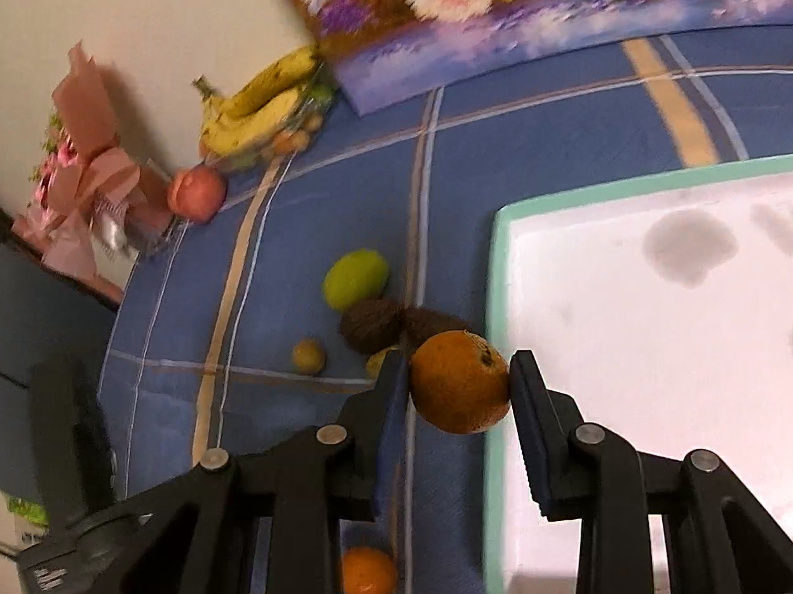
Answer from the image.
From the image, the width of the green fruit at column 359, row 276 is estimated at 33 millimetres.
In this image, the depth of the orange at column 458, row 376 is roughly 110 millimetres.
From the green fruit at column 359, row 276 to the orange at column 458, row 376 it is 164 millimetres.
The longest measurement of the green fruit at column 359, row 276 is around 50 millimetres.
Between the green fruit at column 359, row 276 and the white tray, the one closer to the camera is the white tray.
